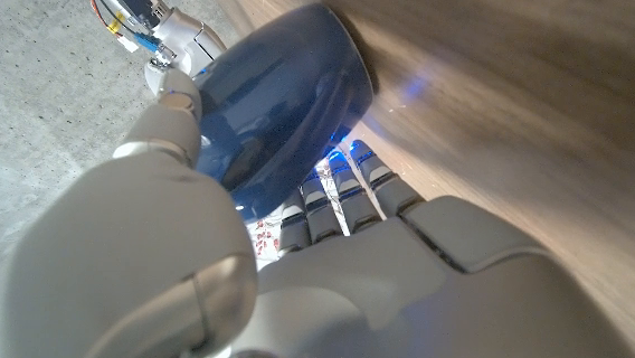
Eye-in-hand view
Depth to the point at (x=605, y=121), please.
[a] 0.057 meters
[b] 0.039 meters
[a]
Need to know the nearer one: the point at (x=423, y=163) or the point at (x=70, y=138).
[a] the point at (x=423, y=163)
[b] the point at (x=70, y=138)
[a]
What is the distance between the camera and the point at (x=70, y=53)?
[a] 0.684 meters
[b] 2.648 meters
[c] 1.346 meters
[a]
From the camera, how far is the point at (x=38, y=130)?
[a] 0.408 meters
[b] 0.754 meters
[b]
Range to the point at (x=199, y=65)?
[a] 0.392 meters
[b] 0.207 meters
[a]
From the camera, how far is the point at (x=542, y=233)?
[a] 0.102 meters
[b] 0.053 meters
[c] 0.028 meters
[a]
